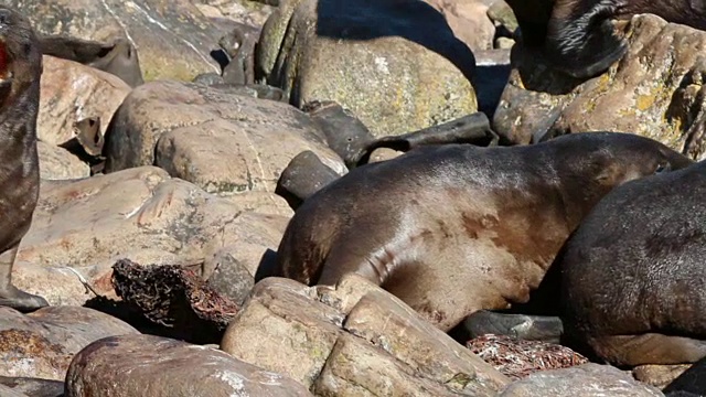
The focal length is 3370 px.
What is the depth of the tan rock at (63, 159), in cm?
2276.6
